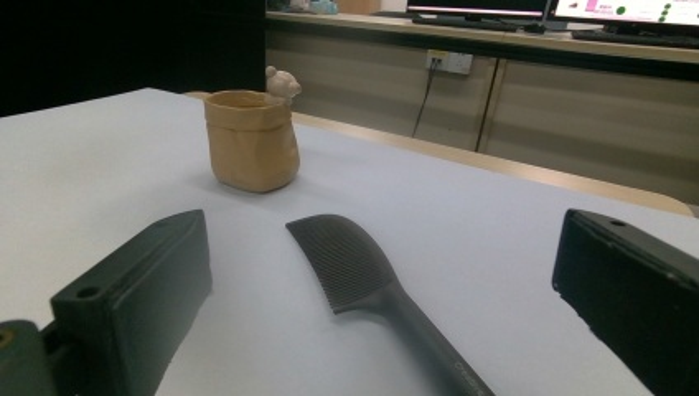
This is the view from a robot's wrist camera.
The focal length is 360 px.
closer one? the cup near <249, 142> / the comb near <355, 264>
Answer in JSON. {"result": "comb"}
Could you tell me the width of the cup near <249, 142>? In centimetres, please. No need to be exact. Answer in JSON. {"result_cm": 8}
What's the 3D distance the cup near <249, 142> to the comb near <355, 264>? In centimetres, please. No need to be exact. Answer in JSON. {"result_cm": 14}
